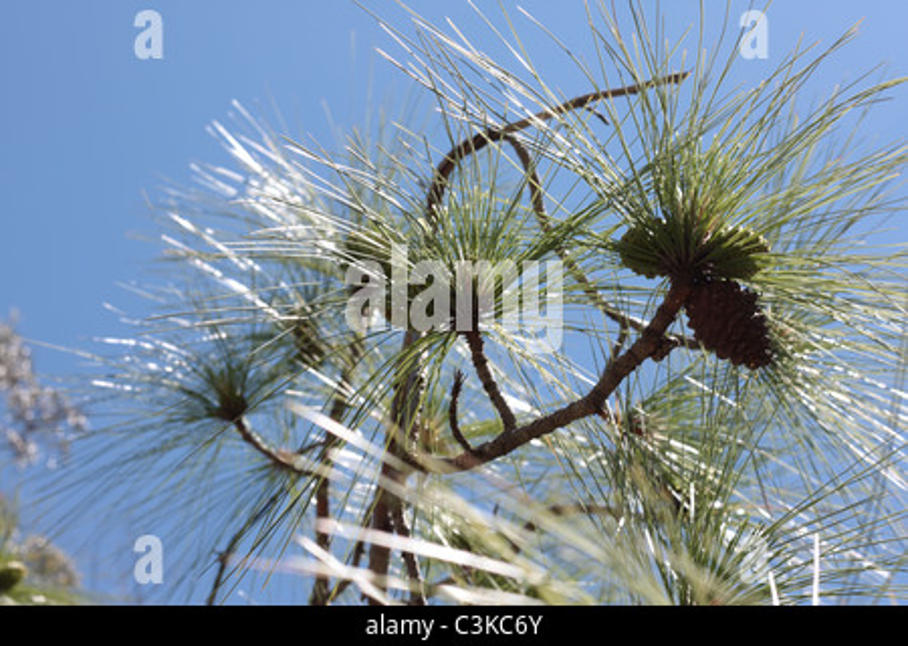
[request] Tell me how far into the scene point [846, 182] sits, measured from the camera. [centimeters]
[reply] 125.3
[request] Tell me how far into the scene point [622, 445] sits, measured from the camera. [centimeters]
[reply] 125.3
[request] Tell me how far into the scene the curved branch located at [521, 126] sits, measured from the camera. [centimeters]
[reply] 129.1
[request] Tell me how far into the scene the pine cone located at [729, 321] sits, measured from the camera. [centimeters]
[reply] 123.6
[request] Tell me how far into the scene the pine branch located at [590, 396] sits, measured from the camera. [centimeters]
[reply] 123.4
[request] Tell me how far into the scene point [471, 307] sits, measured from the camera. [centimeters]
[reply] 128.7
